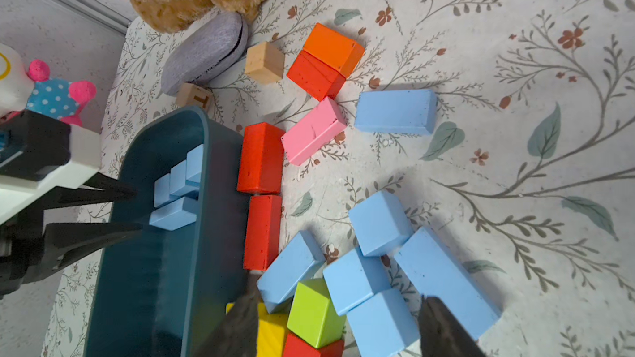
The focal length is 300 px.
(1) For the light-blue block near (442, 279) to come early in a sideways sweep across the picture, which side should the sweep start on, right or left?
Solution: right
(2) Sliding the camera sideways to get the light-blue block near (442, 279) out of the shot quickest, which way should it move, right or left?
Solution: left
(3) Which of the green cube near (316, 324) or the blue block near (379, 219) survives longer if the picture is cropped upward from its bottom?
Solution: the blue block
